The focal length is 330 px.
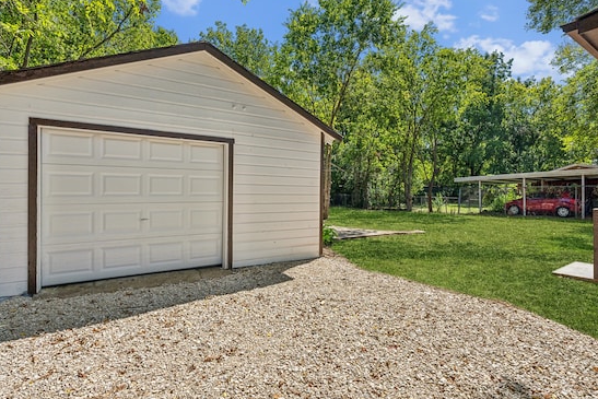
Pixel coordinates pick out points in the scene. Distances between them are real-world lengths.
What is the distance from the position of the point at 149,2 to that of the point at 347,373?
15.2 meters

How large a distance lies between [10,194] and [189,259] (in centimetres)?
261

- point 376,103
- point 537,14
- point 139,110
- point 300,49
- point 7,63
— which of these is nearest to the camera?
point 139,110

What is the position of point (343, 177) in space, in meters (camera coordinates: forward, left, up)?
(27.09, -3.71, 1.81)

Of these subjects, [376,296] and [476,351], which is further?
[376,296]

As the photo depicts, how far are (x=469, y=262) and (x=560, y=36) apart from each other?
11.8 meters

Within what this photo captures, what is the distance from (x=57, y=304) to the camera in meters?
4.12

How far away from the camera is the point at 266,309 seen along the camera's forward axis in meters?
4.10

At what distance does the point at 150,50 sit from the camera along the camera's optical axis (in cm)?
497

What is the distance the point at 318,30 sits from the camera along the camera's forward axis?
15.3m

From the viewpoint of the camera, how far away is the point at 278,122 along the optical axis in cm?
645

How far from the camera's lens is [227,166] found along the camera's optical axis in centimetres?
596

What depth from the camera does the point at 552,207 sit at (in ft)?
56.4

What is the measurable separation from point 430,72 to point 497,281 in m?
18.4

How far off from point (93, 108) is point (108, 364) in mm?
3600

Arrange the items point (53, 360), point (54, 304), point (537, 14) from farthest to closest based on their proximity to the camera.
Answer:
point (537, 14) → point (54, 304) → point (53, 360)

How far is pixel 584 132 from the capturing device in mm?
13091

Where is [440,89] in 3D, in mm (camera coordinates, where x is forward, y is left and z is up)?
(20296, -8802, 6888)

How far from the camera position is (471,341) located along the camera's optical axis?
3246mm

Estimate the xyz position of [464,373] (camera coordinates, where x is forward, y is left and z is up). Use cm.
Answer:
(269, -135, -142)

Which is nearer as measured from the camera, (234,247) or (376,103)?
(234,247)

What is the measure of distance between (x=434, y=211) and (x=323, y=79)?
1245 centimetres

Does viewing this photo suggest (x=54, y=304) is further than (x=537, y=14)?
No
